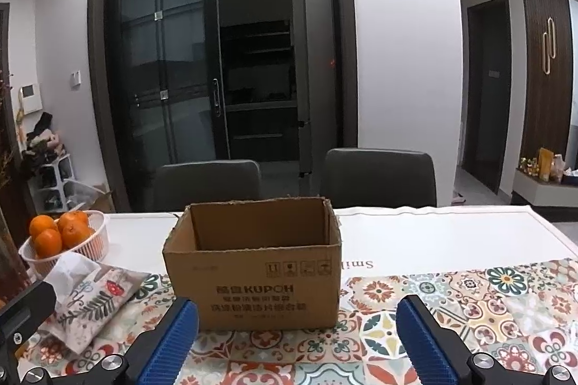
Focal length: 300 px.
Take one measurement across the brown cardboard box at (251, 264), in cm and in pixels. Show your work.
Actual size ≈ 20.0 cm
Edges: (249, 201), (255, 329)
Size in pixels = √((255 - 249)² + (329 - 201)²) = 128 px
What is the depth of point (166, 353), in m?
0.091
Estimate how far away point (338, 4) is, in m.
1.244
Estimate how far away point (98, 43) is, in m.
1.295
